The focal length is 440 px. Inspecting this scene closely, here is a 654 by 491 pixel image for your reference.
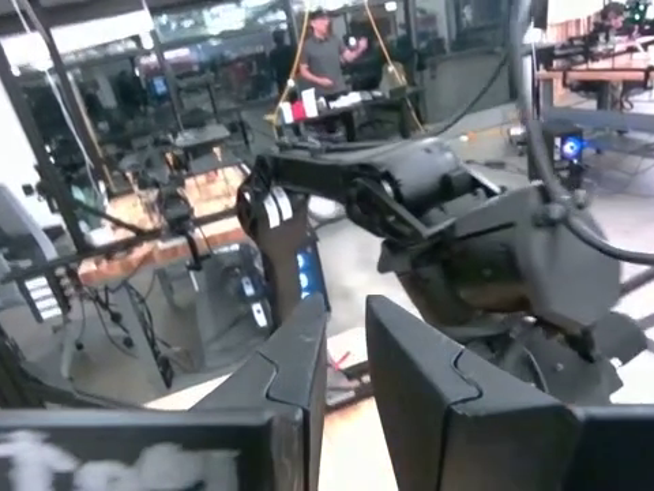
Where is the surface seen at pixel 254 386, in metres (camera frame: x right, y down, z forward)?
(-0.011, 0.020, 0.063)

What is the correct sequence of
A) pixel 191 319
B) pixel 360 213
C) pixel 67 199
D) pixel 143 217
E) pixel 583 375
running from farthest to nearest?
pixel 191 319 → pixel 143 217 → pixel 67 199 → pixel 360 213 → pixel 583 375

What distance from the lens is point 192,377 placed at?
183.9 cm

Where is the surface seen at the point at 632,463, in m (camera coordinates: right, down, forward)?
(0.025, 0.018, 0.036)

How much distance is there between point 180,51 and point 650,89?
3.710 metres

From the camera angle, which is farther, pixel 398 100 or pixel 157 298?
pixel 398 100

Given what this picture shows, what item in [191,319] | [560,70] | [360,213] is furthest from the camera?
[560,70]

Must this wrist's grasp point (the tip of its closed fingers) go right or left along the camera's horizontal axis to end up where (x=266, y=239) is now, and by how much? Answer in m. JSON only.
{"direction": "left", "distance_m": 0.080}

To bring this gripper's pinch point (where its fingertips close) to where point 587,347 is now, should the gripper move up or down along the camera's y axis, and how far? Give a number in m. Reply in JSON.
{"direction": "down", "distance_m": 0.043}

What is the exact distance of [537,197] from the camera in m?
0.237

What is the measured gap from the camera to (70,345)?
2462 mm

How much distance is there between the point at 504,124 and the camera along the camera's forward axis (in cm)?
528.8

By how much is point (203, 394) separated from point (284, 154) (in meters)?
0.568

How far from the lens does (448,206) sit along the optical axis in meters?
0.298

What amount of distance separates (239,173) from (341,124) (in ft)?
9.085

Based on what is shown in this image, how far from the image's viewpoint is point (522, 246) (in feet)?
0.778

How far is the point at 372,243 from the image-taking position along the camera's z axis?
3275mm

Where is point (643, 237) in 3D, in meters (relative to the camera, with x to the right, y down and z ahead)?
(1.824, -0.044, 2.603)

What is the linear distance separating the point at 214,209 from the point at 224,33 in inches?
110.75

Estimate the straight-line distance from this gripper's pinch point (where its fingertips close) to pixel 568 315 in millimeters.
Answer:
187

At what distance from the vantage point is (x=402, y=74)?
16.365 feet

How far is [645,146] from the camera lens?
10.267 ft

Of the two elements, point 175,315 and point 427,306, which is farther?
point 175,315

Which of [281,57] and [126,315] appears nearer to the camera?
[126,315]

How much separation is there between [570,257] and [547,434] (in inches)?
8.90

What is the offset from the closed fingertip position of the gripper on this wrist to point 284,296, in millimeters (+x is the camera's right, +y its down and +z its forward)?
(-65, 51, 488)

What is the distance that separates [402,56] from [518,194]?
5.195m
